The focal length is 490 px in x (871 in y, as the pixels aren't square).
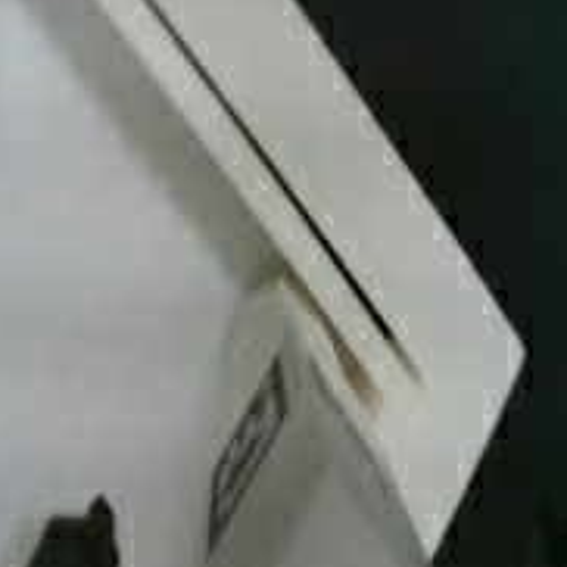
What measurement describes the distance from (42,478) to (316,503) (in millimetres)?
114

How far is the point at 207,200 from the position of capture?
14.1 cm

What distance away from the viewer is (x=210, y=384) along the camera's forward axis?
147mm

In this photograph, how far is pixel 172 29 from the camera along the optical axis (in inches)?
4.42

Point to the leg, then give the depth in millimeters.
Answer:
(294,456), 72 millimeters

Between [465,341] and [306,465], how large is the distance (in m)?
0.074

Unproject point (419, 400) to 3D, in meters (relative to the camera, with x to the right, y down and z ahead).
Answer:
(0.035, 0.017, 0.127)

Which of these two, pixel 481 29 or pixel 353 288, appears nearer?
pixel 353 288

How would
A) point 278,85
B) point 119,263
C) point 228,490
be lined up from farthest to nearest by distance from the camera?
point 119,263 > point 278,85 > point 228,490

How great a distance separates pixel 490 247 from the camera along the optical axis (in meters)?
0.153

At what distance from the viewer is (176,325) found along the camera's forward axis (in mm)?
144

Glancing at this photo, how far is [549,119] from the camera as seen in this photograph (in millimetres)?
150

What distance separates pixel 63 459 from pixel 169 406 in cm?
3.2

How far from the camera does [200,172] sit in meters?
0.140

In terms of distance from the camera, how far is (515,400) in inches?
6.26

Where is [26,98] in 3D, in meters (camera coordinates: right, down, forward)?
(-0.069, -0.028, 0.134)
